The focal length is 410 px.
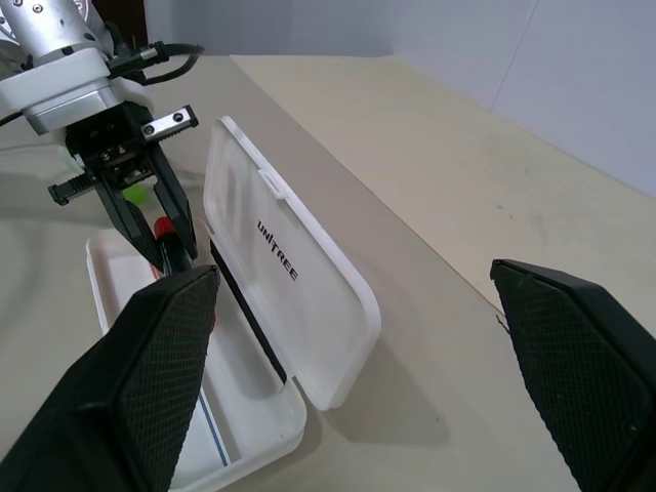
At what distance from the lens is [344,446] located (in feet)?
0.688

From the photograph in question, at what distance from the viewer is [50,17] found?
210 millimetres

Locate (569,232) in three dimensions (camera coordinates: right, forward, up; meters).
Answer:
(0.260, 0.424, 0.015)

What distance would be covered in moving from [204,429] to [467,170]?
42.0 cm

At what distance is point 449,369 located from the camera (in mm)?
256

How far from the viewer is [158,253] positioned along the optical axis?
248 mm

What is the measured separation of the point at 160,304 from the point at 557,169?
0.603 metres

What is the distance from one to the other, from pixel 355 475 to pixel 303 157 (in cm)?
32.8

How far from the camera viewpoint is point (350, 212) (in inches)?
15.12

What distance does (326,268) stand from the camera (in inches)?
7.06

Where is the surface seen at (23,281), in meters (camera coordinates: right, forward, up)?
(-0.190, 0.253, -0.022)

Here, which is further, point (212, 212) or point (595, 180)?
point (595, 180)

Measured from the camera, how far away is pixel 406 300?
0.304 meters

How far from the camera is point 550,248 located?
0.393m

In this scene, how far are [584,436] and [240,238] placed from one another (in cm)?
21.7

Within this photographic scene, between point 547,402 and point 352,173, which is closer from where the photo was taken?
point 547,402

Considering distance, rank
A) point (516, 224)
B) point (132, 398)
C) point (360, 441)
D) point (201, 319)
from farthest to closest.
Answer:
point (516, 224)
point (360, 441)
point (201, 319)
point (132, 398)

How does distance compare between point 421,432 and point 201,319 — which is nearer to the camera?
point 201,319

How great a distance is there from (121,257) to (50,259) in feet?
0.143

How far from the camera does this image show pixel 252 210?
0.236 meters

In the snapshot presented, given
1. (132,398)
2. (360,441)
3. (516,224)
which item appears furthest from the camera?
(516,224)

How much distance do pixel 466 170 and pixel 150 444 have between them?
493 millimetres

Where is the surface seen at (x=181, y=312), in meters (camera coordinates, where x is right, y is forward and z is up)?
(-0.027, 0.077, -0.013)
